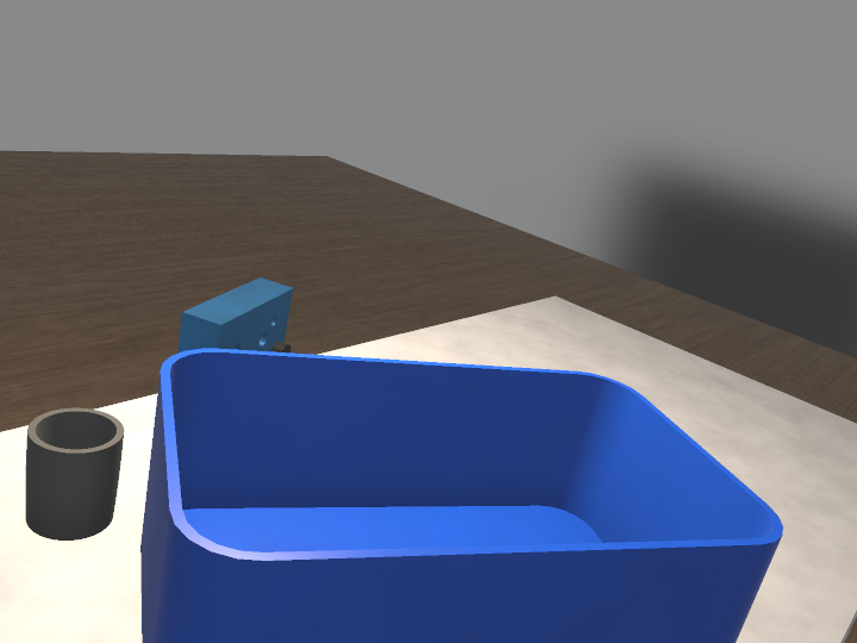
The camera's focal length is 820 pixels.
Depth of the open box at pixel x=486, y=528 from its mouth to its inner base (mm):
131
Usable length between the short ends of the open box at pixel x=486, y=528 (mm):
366
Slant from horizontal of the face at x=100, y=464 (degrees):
90
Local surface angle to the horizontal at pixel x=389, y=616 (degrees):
90
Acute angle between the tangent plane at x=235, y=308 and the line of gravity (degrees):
89
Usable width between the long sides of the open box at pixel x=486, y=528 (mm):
221
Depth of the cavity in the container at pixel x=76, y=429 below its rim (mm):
67
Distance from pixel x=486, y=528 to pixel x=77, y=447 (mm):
325
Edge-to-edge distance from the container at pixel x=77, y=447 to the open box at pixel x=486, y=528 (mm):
24
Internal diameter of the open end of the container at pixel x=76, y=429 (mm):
52
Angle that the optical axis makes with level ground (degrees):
20
